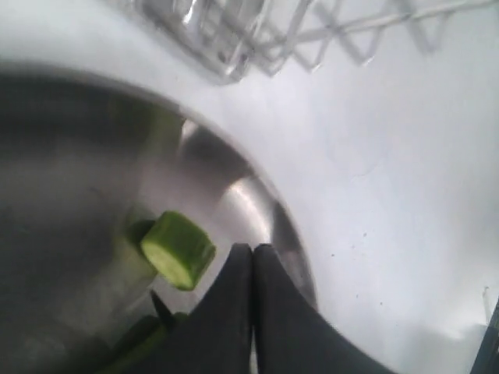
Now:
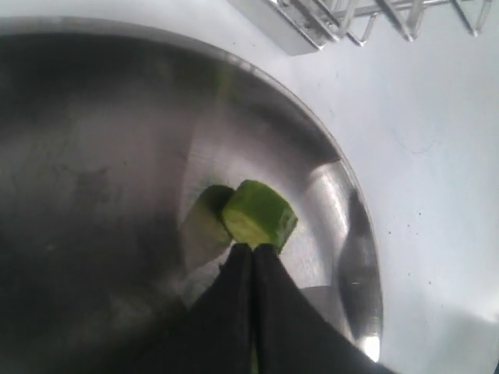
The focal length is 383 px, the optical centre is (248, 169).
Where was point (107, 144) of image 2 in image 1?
[11, 181]
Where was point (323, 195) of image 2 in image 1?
[257, 222]
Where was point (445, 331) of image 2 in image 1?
[401, 351]
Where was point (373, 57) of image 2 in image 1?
[307, 86]
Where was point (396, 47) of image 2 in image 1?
[331, 76]
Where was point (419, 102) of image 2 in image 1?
[359, 127]
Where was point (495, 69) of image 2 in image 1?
[438, 93]
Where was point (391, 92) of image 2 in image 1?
[327, 118]
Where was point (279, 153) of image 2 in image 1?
[207, 182]
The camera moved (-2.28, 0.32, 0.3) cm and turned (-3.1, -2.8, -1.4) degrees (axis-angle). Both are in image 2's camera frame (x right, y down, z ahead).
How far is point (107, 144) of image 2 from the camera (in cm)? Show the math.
In image 1: (11, 181)
Lens distortion: small
Without the rotation = (11, 181) rotated by (3.1, 2.8, 1.4) degrees = (36, 155)
Parallax in x = 36 - 107 = -71 px
Pixels from centre = 36 - 248 = -212 px
Depth = (focal length * move right - pixels from centre * move ahead) / parallax = (383 * (-2.28) - (-212) * 0.3) / (-71) = (-873.24 - (-63.6)) / (-71) = -809.64 / (-71) = 11.4 cm
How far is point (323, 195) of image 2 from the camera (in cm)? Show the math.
In image 1: (257, 222)
Lens distortion: small
Without the rotation = (257, 222) rotated by (3.1, 2.8, 1.4) degrees = (275, 202)
Parallax in x = 275 - 323 = -48 px
Pixels from centre = 275 - 248 = 27 px
Depth = (focal length * move right - pixels from centre * move ahead) / parallax = (383 * (-2.28) - 27 * 0.3) / (-48) = (-873.24 - 8.1) / (-48) = -881.34 / (-48) = 18.4 cm
